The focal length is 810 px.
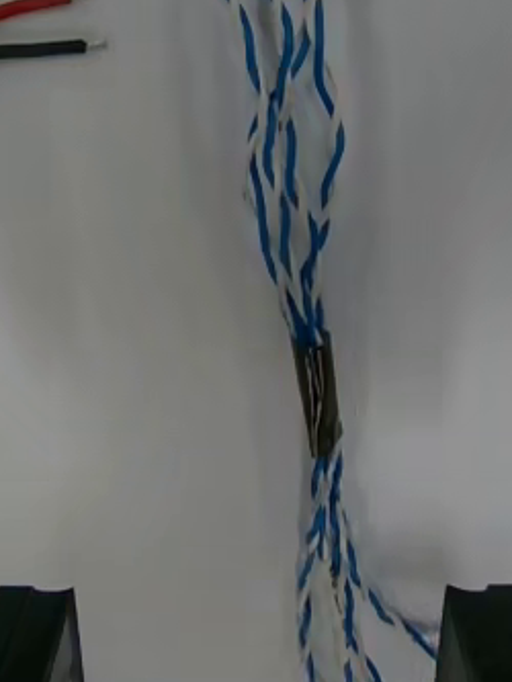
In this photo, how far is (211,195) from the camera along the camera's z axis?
117 mm

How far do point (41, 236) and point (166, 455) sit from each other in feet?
0.139

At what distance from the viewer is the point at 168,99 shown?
11.1 cm

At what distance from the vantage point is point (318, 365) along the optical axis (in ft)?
0.418

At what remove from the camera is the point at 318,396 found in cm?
13.0

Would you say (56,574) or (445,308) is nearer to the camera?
(445,308)

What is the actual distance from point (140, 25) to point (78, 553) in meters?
0.094

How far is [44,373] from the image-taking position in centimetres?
13.6

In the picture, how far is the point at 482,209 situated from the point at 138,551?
3.35 inches

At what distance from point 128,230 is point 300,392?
37 millimetres

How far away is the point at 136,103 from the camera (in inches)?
4.42

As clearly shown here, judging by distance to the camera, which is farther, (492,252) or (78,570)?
(78,570)

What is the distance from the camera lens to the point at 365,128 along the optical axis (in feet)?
0.360

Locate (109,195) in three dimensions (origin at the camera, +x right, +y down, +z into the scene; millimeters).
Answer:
(-22, -22, 120)

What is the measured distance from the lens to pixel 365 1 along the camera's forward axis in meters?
0.102

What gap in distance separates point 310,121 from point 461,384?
4.7cm

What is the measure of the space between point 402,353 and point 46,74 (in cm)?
6.7

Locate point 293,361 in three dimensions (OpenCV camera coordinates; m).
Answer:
(0.006, 0.003, 0.128)

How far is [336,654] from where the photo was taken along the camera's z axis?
15.5 centimetres

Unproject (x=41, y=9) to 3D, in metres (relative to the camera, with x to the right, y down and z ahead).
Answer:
(-0.030, -0.046, 0.108)

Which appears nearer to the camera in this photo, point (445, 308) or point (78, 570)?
point (445, 308)
